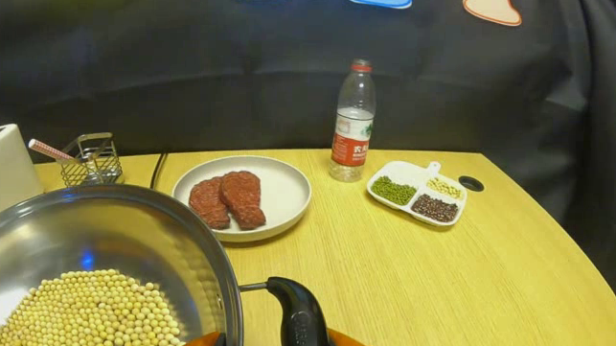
- greater camera distance (the wooden table at x=463, y=288, the spot at pixel x=137, y=129): the spot at pixel x=137, y=129
- camera-to-spot at pixel x=180, y=249 distance: 7.2 inches
- the wooden table at x=463, y=288 ↔ the spot at pixel x=103, y=321 distance: 15.2 inches
- range to the spot at pixel x=123, y=14: 17.1 inches
- the spot at pixel x=405, y=197 z-depth: 19.0 inches
- nearest pick (the spot at pixel x=476, y=106, the spot at pixel x=103, y=321): the spot at pixel x=103, y=321
- straight-line distance the spot at pixel x=405, y=197 to the spot at pixel x=476, y=106: 14.9 inches
- camera range to the spot at pixel x=91, y=216: 7.9 inches
